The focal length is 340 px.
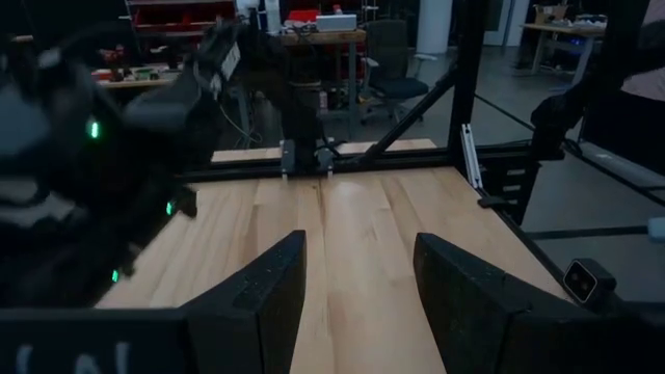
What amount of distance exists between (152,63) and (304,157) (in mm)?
2755

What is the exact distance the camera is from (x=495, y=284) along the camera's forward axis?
2.72 inches

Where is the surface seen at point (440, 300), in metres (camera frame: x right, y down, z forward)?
(0.027, 0.028, 0.086)

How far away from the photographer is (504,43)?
5253 millimetres

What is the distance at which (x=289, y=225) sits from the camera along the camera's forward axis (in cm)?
62.7

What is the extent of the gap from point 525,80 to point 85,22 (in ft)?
16.97

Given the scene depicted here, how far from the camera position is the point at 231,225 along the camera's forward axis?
0.63 m

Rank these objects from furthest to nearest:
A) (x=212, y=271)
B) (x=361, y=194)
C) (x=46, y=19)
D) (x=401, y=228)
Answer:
(x=46, y=19), (x=361, y=194), (x=401, y=228), (x=212, y=271)

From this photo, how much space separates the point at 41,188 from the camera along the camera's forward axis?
195 mm

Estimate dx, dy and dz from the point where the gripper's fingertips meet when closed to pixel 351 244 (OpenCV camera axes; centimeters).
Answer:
(1.9, 7.4, 46.3)

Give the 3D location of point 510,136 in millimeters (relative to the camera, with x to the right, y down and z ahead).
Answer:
(1565, -477, 2976)

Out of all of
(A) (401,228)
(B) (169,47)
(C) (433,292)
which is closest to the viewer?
(C) (433,292)

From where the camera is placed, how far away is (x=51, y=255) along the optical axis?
7.82 inches

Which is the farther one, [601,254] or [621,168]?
[621,168]

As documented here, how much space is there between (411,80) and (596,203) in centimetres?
192.2

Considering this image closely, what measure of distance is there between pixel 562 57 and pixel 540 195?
11.610 ft

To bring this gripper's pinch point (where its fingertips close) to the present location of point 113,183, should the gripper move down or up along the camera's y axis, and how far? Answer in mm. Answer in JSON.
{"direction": "up", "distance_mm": 24}

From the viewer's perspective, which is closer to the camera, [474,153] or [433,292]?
[433,292]

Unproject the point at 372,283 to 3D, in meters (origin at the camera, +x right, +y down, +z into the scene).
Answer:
(0.055, 0.137, 0.494)

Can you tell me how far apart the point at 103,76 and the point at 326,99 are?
6.172 ft

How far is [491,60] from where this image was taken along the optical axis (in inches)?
203.06

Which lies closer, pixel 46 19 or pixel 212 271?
pixel 212 271

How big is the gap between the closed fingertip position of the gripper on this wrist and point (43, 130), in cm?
19.0

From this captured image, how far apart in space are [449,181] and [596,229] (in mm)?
1724

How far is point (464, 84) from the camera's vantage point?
729 millimetres

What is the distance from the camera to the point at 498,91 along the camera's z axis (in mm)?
4059

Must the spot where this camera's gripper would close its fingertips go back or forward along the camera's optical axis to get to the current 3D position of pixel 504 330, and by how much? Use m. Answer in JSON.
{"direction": "back", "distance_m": 0.049}
